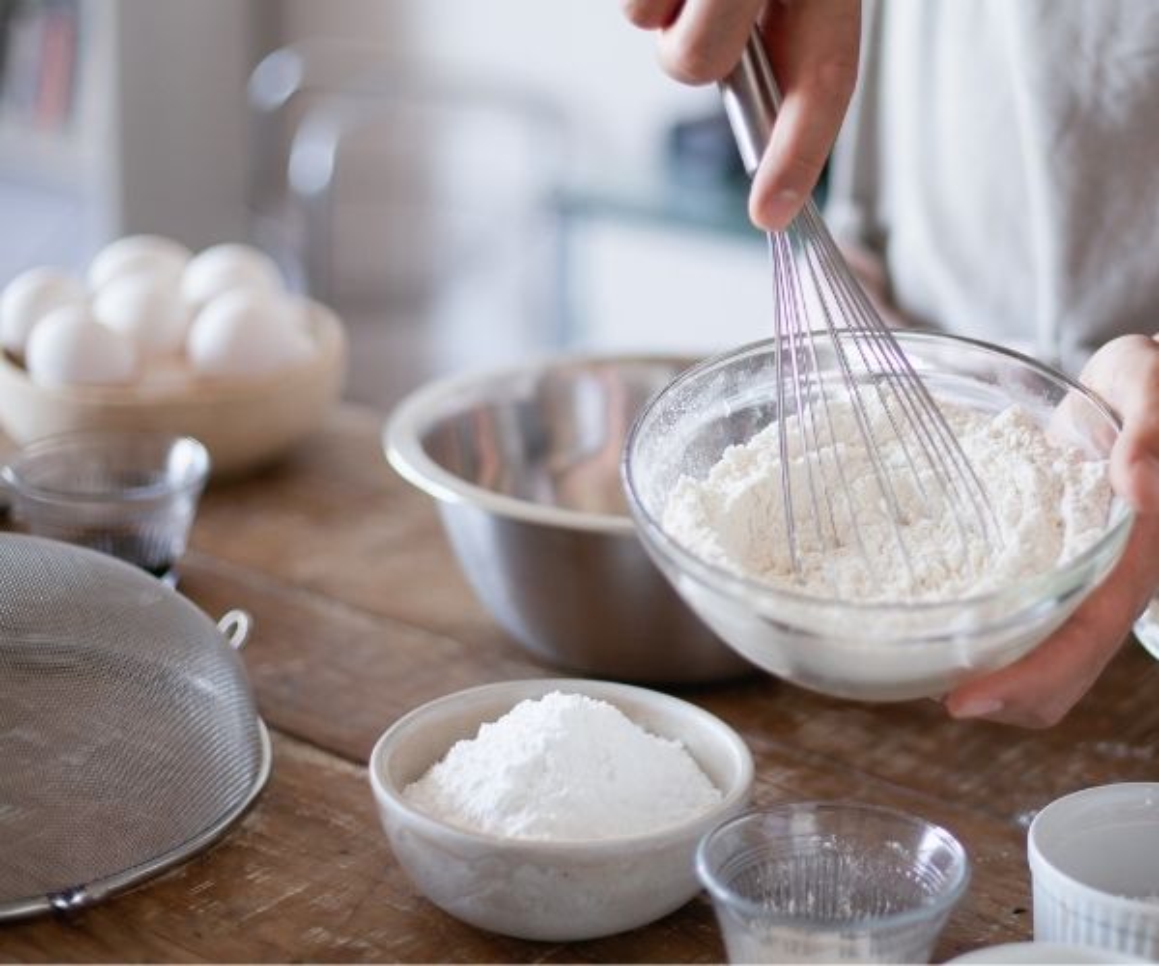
the stainless steel bowl at (555,514) distance to camera:
118 centimeters
measured depth of the small glass bowl at (839,623):
90 centimeters
the white egg at (248,335) depth value:
143 centimeters
